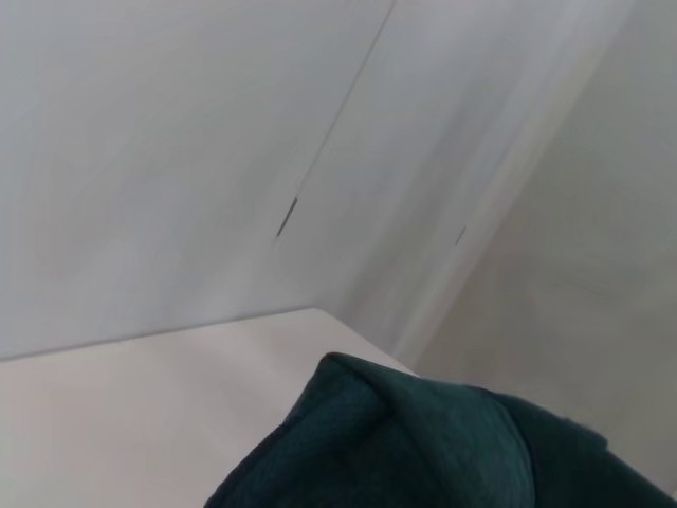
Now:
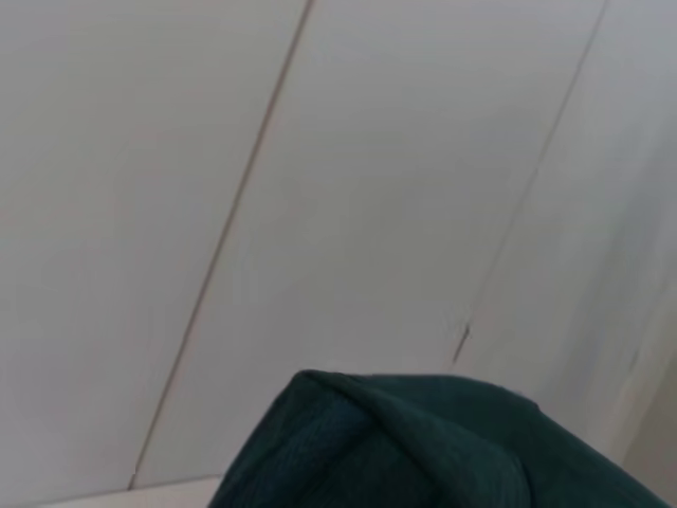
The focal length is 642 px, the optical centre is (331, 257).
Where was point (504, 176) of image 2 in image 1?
[348, 26]
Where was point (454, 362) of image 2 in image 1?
[278, 235]
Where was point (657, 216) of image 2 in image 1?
[502, 93]
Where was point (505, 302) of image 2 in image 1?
[339, 173]
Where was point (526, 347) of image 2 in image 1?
[357, 221]
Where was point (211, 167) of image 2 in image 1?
out of view
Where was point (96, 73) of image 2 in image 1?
out of view
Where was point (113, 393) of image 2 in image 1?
out of view
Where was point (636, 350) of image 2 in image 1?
[462, 226]
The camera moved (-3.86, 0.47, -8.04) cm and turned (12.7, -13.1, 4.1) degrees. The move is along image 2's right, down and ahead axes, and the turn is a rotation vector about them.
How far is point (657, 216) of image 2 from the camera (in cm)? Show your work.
Match in image 1: (502, 93)
Lens distortion: small
With the camera's turn undone = (502, 93) rotated by (-12.7, 13.1, -4.1) degrees = (655, 213)
Disparity in y = 213 − 216 = -3 px, too small to triangulate
Depth by eye ≈ 105.3 cm
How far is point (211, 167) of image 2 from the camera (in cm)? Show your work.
Match in image 1: out of view, so can't triangulate
Depth by eye ≈ 38.8 cm
